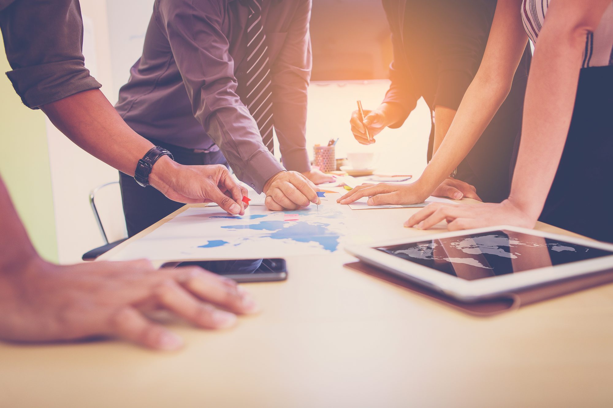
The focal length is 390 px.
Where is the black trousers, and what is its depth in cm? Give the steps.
Pixel: (153, 199)
Edge pixels: (126, 218), (219, 151)
Size in the image = √((219 − 126)² + (218 − 151)²) = 115 px
True size ≈ 30.4 cm
Depth = focal length × true size / size in the image = 390 × 30.4 / 115 = 103.1 cm
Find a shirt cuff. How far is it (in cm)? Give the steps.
Pixel: (51, 81)
Edge pixels: (13, 86), (92, 76)
Size in the image = √((92 − 13)² + (86 − 76)²) = 80 px
True size ≈ 12.8 cm
Depth = focal length × true size / size in the image = 390 × 12.8 / 80 = 62.4 cm
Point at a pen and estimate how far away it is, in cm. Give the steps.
Pixel: (362, 118)
Edge pixels: (358, 100), (369, 141)
Size in the image = √((369 − 358)² + (141 − 100)²) = 42 px
True size ≈ 14.2 cm
Depth = focal length × true size / size in the image = 390 × 14.2 / 42 = 131.9 cm
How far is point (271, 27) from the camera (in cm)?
116.4
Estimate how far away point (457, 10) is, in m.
1.124
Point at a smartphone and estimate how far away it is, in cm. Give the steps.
Pixel: (242, 269)
Edge pixels: (161, 265), (287, 271)
Size in the image = √((287 − 161)² + (271 − 265)²) = 126 px
True size ≈ 13.7 cm
Depth = focal length × true size / size in the image = 390 × 13.7 / 126 = 42.4 cm
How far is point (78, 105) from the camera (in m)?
0.663
